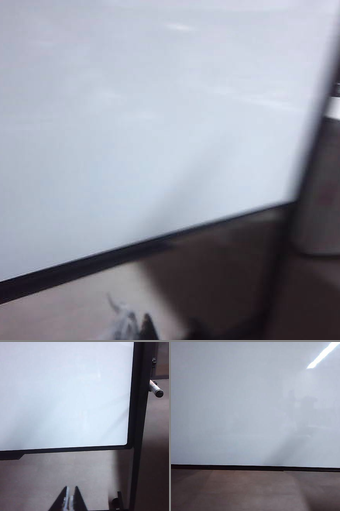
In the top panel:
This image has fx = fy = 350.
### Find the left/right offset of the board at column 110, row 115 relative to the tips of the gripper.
It's 2.8 inches left.

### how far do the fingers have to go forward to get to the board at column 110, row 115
Around 14.5 inches to go.

